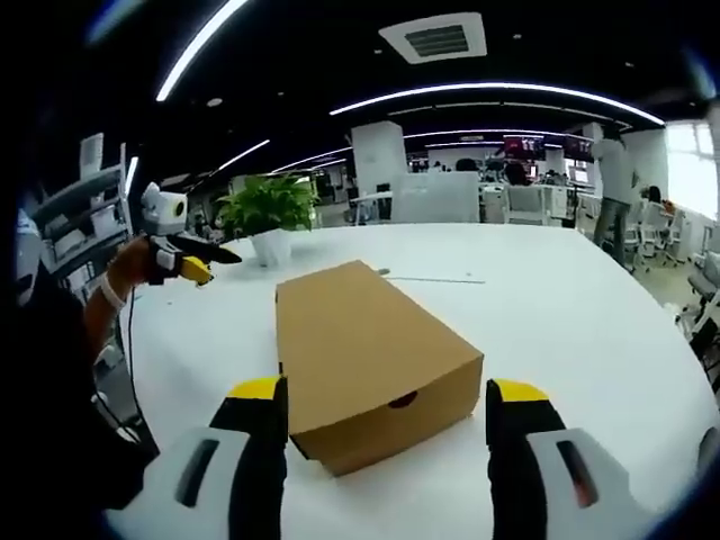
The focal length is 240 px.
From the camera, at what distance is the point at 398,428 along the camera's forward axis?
157 mm

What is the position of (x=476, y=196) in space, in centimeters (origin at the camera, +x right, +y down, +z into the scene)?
(47.2, -37.9, 102.3)

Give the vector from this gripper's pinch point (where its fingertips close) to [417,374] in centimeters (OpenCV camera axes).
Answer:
(1.8, 1.8, 3.5)

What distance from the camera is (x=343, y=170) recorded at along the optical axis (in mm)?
5273

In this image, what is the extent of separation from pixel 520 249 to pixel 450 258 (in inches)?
9.38

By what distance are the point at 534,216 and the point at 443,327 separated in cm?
276.0

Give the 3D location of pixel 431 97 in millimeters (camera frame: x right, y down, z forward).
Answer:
(1098, -3671, 3771)

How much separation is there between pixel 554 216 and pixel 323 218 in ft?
16.962

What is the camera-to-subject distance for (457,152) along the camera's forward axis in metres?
4.971

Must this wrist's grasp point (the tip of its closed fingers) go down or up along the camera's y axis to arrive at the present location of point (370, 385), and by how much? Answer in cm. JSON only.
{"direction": "down", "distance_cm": 2.4}

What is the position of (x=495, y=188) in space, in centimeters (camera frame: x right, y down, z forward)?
(178.5, -132.0, 310.9)

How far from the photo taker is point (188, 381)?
0.899 feet

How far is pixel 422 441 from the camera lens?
18.5cm

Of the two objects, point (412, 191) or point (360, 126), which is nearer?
point (412, 191)

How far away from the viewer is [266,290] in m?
0.598

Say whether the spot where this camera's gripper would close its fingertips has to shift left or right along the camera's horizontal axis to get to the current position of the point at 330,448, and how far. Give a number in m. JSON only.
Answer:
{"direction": "left", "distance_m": 0.046}

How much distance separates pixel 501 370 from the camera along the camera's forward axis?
0.254 metres

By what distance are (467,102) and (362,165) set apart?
110.92 inches

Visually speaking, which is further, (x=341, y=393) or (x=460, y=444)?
(x=460, y=444)

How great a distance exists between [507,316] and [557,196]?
4.937m

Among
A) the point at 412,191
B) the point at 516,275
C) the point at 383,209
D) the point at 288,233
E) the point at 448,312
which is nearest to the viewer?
the point at 448,312

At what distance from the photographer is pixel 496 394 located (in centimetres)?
8.6

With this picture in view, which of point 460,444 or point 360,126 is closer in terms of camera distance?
point 460,444

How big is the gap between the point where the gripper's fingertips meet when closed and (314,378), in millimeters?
78

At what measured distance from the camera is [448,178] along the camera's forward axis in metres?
1.077

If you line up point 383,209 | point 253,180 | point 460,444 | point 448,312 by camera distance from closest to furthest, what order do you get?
1. point 460,444
2. point 448,312
3. point 253,180
4. point 383,209

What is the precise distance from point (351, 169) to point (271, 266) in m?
5.073
